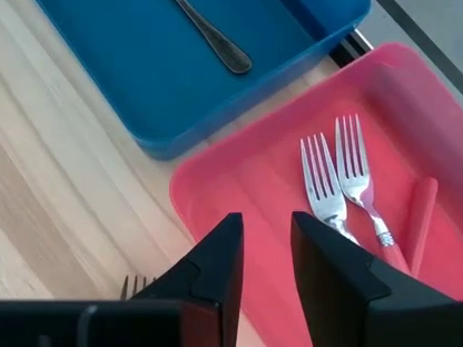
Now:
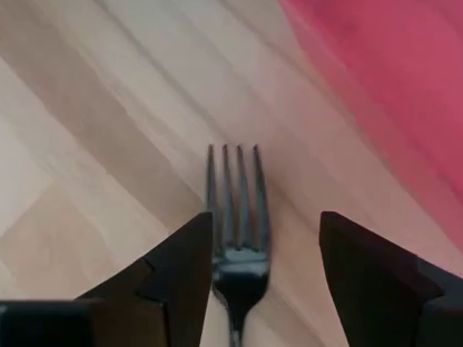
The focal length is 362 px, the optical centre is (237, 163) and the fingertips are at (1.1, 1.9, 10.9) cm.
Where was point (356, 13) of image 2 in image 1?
[219, 204]
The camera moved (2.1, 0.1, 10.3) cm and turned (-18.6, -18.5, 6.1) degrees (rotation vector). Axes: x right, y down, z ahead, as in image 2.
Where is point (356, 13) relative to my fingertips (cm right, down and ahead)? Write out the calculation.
Match in image 1: (219, 204)
Lens distortion: small
Corrected for the turn = (219, 204) rotated by (18.6, 18.5, -6.1) degrees = (338, 79)
Shift in y = 79 - 13 = 66 px
Pixels from centre = 79 - 163 = -84 px
Depth = (focal length * move down - pixels from centre * move ahead) / shift = (362 * 0.1 - (-84) * 10.3) / 66 = (36.2 - (-865.2)) / 66 = 901.4 / 66 = 13.7 cm
Right of the camera = (x - centre x) * depth / focal length = (356 - 237) * 13.7 / 362 = 4.5 cm
Down from the camera = (y - centre y) * depth / focal length = (13 - 163) * 13.7 / 362 = -5.7 cm
From the fingertips = (right, down, depth) - fingertips = (4.5, -5.7, 13.7) - (1.1, 1.9, 10.9) = (3.4, -7.6, 2.8) cm
Between the fingers? no
